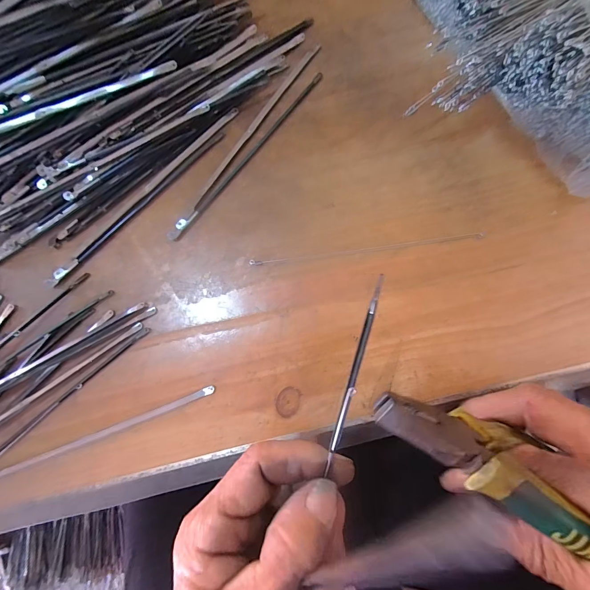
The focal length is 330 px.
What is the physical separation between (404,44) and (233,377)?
0.286 m

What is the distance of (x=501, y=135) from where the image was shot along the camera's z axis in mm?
251

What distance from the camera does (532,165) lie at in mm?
248

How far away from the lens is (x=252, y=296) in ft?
0.789

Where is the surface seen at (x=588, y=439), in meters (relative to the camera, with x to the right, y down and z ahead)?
(0.129, 0.064, 0.146)

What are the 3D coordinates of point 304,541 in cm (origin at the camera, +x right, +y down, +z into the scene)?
(0.4, 10.0, 13.5)

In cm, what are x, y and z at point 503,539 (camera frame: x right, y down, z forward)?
(9.6, 11.2, 15.2)

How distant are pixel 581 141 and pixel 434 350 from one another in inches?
6.29

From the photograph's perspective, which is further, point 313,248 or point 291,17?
point 291,17

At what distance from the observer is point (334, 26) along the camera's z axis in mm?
268

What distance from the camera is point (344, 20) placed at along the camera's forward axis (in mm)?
269

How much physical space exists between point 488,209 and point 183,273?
0.752ft

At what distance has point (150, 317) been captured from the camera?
24.0cm

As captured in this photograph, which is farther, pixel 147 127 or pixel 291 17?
pixel 291 17

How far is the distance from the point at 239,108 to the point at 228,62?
3.7 cm

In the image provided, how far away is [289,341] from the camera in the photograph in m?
0.235

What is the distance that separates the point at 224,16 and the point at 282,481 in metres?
0.316

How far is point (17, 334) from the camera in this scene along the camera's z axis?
23.3 cm

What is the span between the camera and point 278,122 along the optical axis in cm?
25.8

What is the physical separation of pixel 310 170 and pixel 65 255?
0.194 meters

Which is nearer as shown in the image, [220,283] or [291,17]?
[220,283]
